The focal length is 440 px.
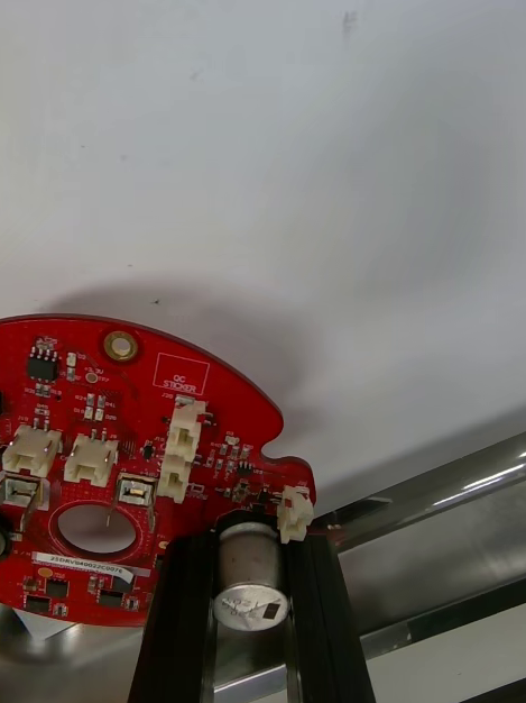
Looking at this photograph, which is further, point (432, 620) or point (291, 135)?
point (432, 620)

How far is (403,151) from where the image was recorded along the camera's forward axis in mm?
95

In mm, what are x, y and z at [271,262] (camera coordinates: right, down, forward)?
(2, -21, 101)

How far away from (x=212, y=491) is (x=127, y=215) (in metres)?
0.063

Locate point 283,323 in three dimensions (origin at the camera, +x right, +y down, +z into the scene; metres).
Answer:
(0.005, -0.007, 0.108)

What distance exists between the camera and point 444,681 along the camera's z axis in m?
0.187

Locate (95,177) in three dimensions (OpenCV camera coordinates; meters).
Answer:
(-0.035, -0.036, 0.089)

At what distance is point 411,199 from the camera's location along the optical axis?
0.099 meters

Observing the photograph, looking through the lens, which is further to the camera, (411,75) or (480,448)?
(480,448)

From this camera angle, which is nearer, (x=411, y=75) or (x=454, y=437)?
(x=411, y=75)

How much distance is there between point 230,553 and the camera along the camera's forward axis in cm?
9.3

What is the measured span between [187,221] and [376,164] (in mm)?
43

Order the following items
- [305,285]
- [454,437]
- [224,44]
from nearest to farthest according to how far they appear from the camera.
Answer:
[224,44] < [305,285] < [454,437]

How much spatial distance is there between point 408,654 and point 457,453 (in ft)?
0.326

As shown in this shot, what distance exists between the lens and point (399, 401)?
0.122 m

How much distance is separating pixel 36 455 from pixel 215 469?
0.037m

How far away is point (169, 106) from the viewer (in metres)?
0.086

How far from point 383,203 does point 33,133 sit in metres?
0.075

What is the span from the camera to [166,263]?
0.322 feet

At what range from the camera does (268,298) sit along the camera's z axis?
0.105m

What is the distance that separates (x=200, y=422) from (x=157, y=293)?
0.032 m

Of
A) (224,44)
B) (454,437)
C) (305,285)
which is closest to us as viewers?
(224,44)

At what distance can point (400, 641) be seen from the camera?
11.4 centimetres
